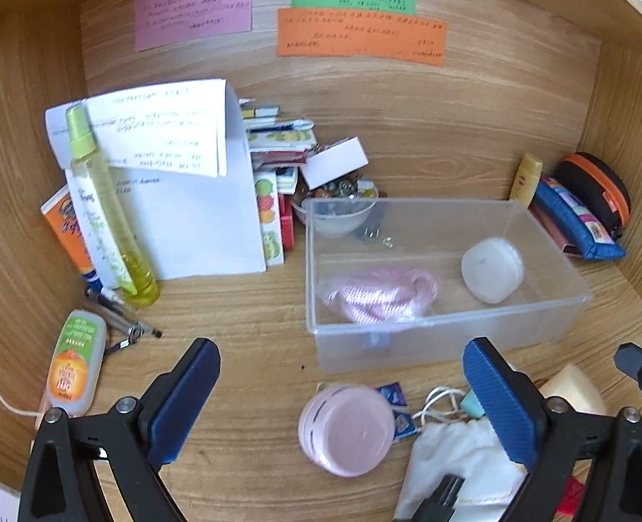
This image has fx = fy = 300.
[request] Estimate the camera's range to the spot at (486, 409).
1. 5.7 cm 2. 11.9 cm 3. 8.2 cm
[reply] 3
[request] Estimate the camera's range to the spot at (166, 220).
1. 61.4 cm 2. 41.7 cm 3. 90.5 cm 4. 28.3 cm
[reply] 4
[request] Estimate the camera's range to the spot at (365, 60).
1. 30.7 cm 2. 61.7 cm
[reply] 1
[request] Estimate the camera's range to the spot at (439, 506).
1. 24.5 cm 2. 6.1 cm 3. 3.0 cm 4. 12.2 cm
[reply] 4
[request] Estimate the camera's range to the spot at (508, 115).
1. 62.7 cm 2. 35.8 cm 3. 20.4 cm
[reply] 2
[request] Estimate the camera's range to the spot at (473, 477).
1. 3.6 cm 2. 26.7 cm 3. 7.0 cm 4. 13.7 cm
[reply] 4
